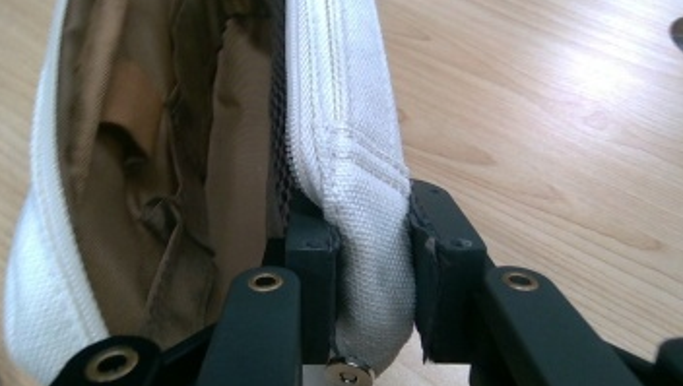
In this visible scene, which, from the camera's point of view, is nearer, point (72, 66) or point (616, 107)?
point (72, 66)

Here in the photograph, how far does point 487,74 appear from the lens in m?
0.24

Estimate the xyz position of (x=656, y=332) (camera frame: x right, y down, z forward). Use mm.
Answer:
(131, 58, 178)

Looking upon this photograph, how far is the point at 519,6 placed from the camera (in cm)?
27.5

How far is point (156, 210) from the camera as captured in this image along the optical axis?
0.382 ft

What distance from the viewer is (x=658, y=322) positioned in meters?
0.18

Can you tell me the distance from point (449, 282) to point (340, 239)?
0.02 metres

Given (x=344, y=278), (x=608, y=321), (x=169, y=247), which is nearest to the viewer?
(x=344, y=278)

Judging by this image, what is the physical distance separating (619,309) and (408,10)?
7.97 inches

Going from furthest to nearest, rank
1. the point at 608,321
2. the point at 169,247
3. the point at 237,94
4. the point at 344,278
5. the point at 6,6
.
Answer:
1. the point at 6,6
2. the point at 237,94
3. the point at 608,321
4. the point at 169,247
5. the point at 344,278

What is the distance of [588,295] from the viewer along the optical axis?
0.603ft

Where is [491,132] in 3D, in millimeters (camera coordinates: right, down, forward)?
(79, -32, 224)

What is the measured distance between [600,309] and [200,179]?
7.20 inches

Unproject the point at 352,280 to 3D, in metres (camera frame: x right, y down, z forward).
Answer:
(0.002, 0.016, 0.077)

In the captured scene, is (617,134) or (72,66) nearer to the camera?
(72,66)

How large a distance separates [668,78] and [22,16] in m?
0.39

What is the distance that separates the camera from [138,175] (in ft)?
0.35

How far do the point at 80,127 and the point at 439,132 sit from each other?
0.17m

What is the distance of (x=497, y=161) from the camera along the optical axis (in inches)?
8.47

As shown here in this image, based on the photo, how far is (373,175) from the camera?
0.267ft

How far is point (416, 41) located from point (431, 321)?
215mm

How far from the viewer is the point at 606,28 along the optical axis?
10.58 inches

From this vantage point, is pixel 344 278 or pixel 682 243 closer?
pixel 344 278
